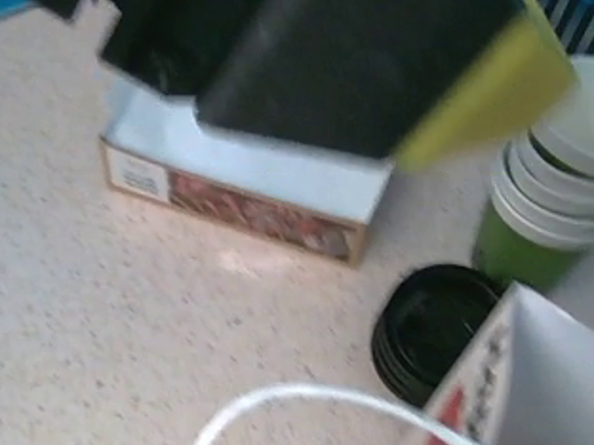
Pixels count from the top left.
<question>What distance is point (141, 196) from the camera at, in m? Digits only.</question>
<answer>0.585</answer>
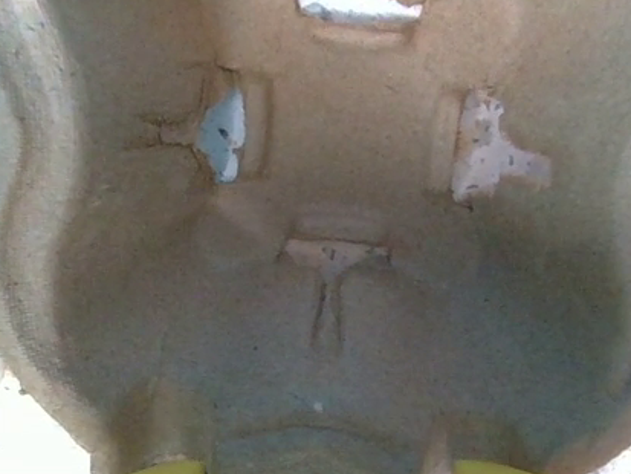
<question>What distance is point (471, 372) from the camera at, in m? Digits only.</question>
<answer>0.094</answer>
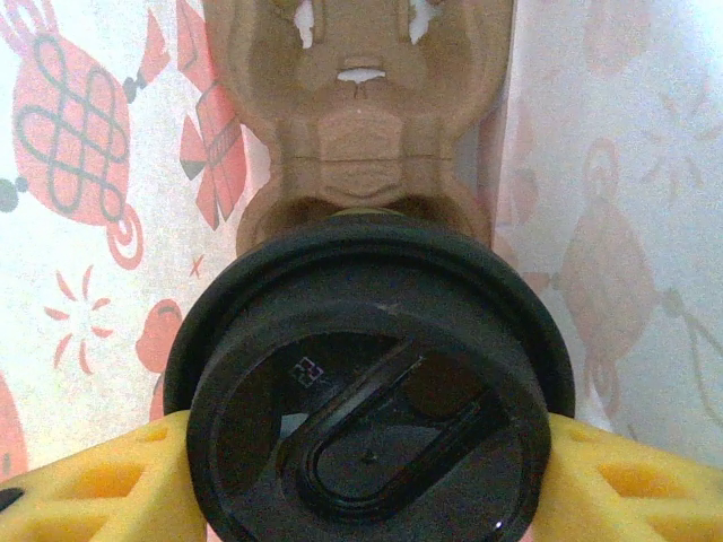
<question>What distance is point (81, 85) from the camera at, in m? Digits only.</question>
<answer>0.091</answer>
